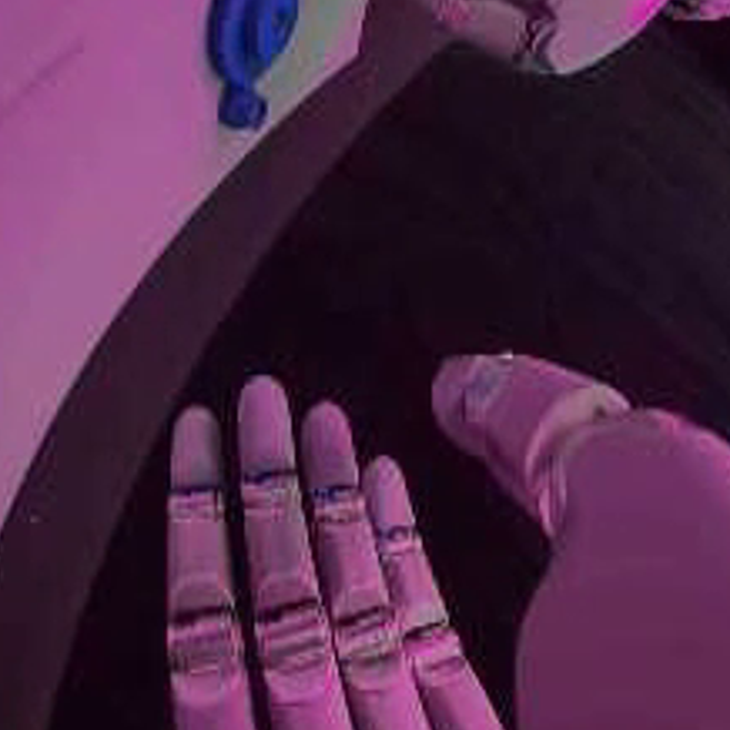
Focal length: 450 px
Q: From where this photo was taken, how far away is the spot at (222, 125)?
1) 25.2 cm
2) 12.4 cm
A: 1) 25.2 cm
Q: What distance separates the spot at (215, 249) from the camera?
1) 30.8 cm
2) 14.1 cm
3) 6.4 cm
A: 1) 30.8 cm
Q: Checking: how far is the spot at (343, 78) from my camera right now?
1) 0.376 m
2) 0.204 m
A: 1) 0.376 m
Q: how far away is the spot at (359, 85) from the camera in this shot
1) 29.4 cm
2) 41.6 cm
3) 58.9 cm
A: 2) 41.6 cm
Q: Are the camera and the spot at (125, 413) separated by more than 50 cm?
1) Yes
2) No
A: 2) No
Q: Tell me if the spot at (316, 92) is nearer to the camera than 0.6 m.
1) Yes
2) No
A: 1) Yes
